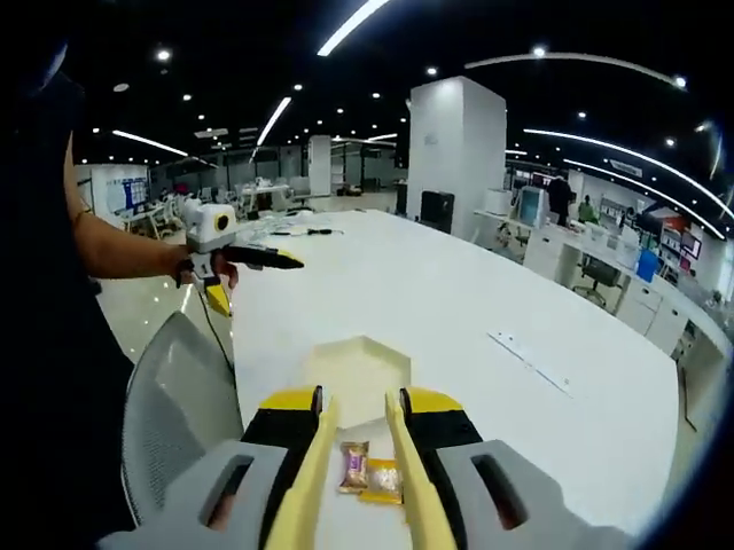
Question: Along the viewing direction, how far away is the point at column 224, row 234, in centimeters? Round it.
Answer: Looks like 32 cm.

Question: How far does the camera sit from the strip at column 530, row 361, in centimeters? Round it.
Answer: Its depth is about 45 cm.

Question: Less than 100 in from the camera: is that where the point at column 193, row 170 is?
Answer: No

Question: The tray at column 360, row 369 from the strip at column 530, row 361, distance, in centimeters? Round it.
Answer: Estimated: 40 cm.

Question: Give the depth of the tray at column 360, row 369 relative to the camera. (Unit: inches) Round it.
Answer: It's about 18 in away.

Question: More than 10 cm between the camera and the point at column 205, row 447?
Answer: Yes

